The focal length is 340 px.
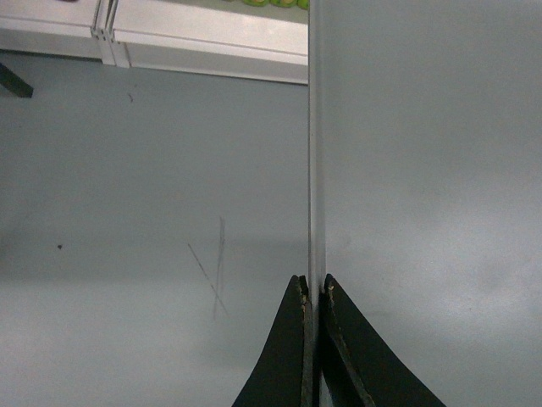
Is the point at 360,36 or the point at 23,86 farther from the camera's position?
the point at 23,86

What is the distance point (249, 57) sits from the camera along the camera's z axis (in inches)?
41.10

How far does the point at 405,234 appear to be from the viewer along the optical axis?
11.6cm

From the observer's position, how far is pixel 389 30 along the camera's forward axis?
0.456 ft

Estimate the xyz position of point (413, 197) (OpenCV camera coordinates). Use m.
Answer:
(0.047, -0.005, 0.121)

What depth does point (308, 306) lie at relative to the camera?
85mm

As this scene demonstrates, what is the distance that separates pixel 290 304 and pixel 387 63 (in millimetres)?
105

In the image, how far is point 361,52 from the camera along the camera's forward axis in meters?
0.134

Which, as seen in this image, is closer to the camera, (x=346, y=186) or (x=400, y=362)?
(x=400, y=362)

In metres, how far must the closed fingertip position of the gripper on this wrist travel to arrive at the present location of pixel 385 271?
0.027

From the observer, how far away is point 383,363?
6.5cm

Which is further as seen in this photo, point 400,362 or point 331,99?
point 331,99

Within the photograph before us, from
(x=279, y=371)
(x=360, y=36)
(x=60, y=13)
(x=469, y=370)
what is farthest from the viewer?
(x=60, y=13)

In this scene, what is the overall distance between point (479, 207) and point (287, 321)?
3.48 inches

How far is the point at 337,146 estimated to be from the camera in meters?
0.121

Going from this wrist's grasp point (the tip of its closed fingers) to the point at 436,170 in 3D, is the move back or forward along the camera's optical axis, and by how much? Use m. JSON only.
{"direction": "forward", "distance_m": 0.025}

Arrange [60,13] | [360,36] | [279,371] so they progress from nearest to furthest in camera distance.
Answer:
[279,371] < [360,36] < [60,13]

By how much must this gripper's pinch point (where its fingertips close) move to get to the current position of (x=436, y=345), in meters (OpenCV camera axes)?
(0.042, 0.021, 0.010)

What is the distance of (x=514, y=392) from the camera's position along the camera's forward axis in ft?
0.353

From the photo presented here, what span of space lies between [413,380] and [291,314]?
0.091ft

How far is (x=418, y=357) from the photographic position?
0.110 metres

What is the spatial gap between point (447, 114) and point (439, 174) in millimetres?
27

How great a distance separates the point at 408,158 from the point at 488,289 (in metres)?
0.053

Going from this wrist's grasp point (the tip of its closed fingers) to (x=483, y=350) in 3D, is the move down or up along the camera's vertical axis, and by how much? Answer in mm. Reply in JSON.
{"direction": "down", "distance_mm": 23}

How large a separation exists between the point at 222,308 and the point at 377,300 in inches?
33.44

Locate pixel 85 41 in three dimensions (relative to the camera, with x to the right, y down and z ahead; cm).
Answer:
(-56.7, -49.7, 99.4)

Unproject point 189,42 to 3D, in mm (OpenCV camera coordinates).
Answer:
(-265, -497, 1005)
